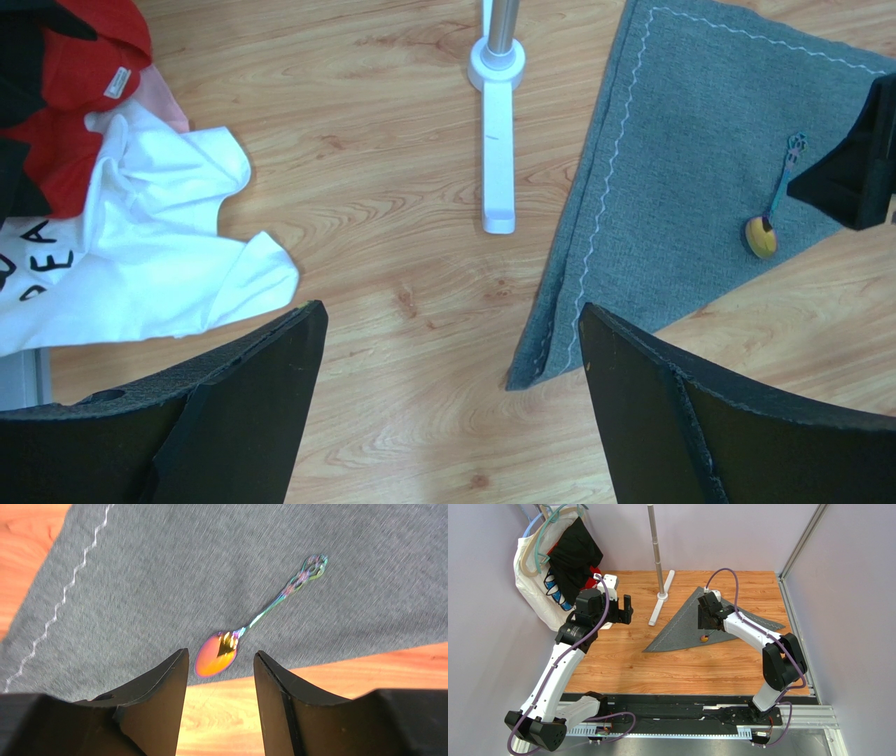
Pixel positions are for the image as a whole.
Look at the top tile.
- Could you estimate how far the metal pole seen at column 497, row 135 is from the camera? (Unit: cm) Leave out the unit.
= 44.9
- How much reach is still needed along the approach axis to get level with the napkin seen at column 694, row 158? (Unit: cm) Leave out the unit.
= 30.1
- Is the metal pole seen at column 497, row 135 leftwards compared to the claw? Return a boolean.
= False
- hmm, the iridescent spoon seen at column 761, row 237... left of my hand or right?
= right
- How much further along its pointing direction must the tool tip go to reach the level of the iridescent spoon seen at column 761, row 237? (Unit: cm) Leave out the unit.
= 21.4
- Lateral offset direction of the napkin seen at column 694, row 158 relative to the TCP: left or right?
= right
